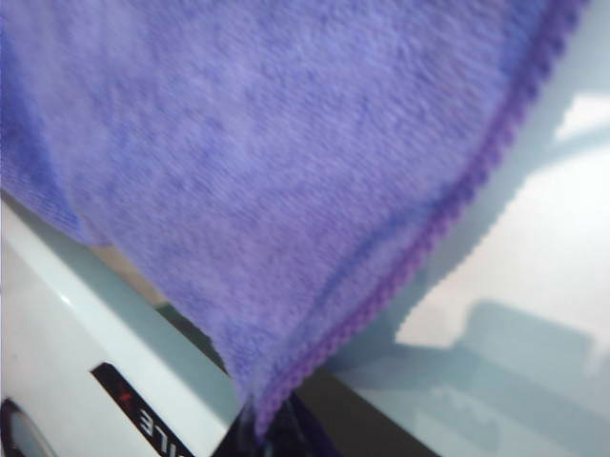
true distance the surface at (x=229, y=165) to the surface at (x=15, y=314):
335mm
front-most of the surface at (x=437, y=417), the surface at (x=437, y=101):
the surface at (x=437, y=101)
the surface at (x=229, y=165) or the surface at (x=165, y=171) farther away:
the surface at (x=165, y=171)
